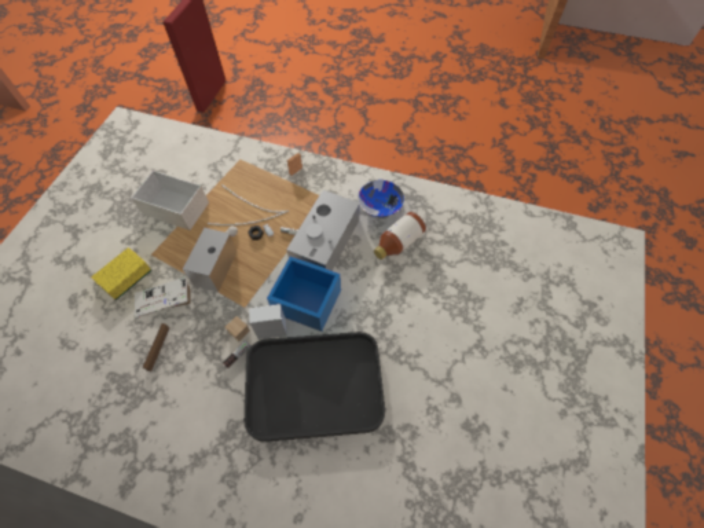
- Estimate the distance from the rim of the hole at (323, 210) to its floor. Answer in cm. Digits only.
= 2.5
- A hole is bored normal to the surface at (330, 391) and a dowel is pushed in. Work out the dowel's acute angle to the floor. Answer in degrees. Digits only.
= 90
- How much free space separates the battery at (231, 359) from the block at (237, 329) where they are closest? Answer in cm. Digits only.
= 1.1
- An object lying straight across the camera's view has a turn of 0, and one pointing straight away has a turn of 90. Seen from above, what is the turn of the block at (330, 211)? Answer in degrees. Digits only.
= 66
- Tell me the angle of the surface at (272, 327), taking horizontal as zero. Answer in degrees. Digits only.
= 90
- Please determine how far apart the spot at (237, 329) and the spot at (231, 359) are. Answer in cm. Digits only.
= 6.3
